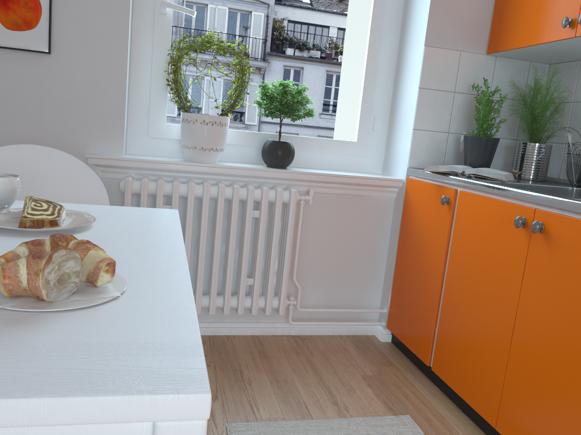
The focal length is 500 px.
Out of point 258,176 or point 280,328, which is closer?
point 258,176

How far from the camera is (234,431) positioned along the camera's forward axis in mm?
1622

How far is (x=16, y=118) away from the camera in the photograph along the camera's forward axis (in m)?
2.03

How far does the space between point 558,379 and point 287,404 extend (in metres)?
0.89

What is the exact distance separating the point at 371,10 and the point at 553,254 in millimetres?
1507

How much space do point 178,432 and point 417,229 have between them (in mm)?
1964

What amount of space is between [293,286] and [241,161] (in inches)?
25.8

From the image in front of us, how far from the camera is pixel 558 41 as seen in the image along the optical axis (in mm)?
1929

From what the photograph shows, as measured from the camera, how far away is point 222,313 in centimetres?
237

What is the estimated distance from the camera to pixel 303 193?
2354 mm

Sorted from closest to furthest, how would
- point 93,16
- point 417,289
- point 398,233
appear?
point 93,16 < point 417,289 < point 398,233

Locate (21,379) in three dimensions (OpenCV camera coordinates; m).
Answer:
(-0.20, 0.13, 0.39)

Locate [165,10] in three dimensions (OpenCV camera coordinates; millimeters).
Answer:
(-483, -890, 2218)

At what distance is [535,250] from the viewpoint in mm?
1533

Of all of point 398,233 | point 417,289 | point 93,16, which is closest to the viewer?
point 93,16

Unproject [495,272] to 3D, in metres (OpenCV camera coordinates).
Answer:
(0.75, 0.21, 1.71)

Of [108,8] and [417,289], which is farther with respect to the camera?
[417,289]

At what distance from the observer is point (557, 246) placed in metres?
1.45

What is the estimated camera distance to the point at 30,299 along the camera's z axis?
0.54 m

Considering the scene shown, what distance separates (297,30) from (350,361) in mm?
1547

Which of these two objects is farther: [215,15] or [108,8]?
[215,15]

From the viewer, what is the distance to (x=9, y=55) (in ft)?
6.52

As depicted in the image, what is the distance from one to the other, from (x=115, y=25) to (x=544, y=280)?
6.00 feet
